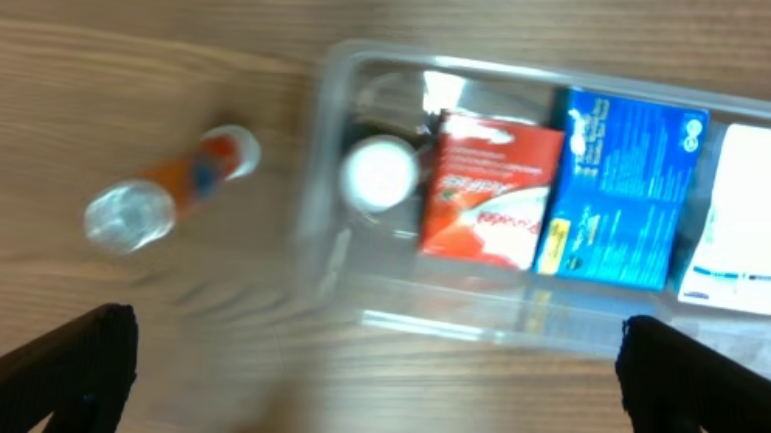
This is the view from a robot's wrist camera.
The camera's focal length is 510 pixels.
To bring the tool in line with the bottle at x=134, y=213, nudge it left.
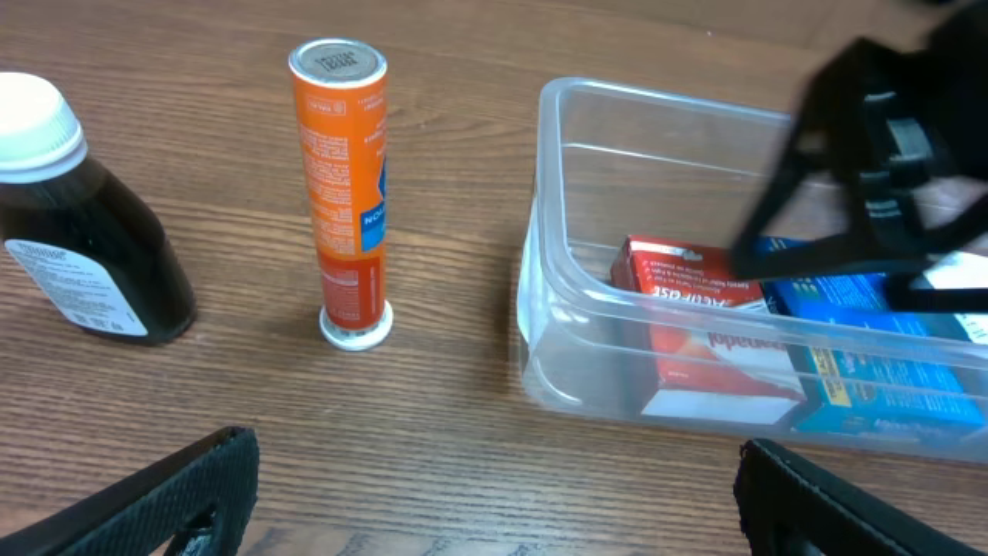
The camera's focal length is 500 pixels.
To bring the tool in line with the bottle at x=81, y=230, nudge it left.
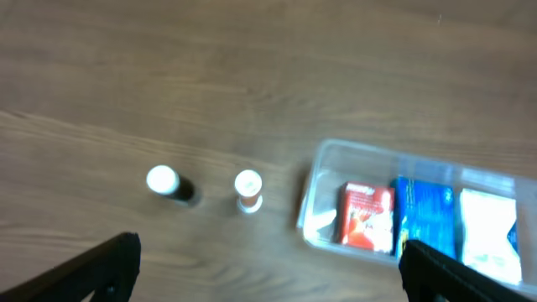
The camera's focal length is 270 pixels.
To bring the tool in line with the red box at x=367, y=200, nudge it right.
